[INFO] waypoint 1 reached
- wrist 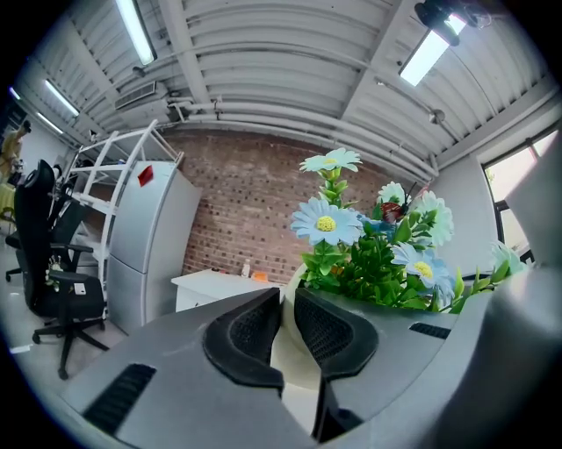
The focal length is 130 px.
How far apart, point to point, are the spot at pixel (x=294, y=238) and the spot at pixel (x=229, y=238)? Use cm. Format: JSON {"estimate_cm": 68}
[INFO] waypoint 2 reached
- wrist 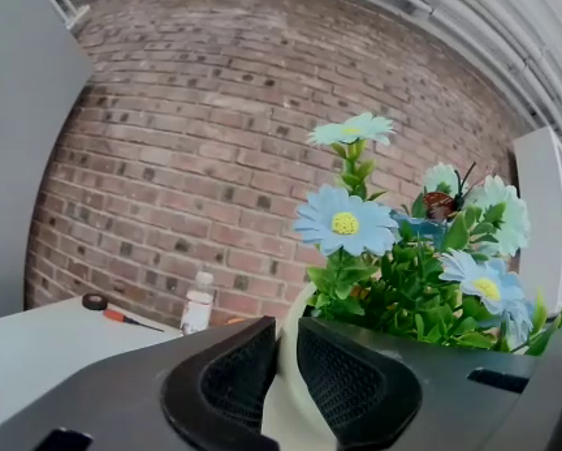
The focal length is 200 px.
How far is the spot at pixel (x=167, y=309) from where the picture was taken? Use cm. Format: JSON {"estimate_cm": 49}
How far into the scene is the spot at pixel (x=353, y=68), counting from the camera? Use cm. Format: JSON {"estimate_cm": 63}
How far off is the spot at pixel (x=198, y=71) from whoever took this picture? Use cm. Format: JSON {"estimate_cm": 55}
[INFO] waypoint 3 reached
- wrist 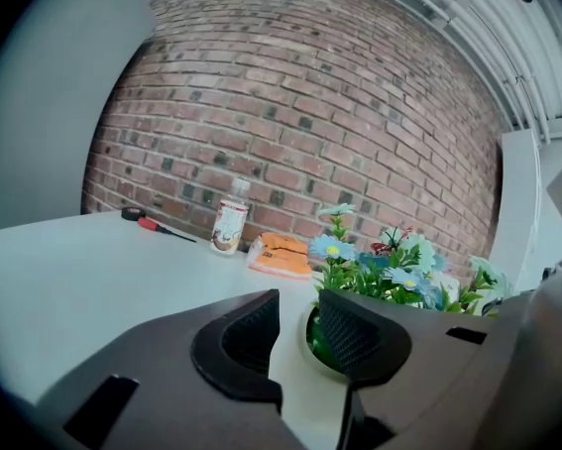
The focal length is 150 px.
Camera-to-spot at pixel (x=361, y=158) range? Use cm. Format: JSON {"estimate_cm": 39}
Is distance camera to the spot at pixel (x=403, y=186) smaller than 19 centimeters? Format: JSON {"estimate": false}
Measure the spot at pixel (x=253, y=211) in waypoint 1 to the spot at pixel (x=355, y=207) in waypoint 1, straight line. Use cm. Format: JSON {"estimate_cm": 120}
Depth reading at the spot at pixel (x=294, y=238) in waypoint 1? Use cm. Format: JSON {"estimate_cm": 137}
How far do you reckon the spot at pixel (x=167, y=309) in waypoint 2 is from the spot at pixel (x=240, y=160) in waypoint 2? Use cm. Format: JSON {"estimate_cm": 48}
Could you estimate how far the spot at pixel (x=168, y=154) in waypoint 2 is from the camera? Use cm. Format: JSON {"estimate_cm": 53}
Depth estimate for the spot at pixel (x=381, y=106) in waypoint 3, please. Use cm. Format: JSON {"estimate_cm": 35}
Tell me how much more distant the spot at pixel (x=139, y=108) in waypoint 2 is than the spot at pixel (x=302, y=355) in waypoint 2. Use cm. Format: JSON {"estimate_cm": 43}
